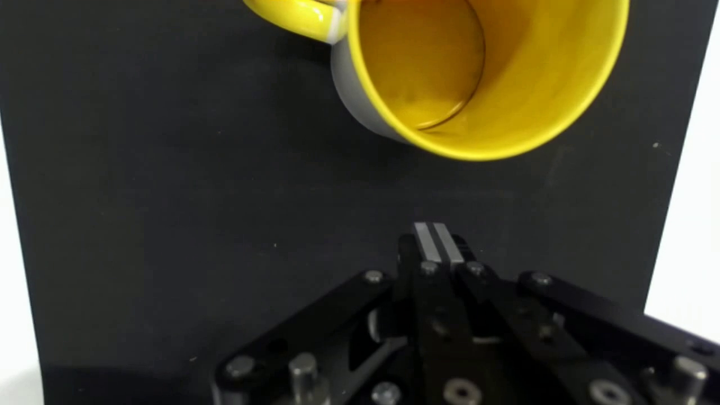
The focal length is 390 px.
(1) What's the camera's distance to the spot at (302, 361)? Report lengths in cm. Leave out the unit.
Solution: 8.5
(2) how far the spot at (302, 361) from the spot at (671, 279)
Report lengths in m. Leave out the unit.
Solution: 0.275
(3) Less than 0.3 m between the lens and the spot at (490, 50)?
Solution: yes
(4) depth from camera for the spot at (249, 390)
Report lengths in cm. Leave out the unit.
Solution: 7.6
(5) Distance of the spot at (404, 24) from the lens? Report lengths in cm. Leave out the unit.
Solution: 19.7
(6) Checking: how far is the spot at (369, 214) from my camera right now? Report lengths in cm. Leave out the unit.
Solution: 21.8
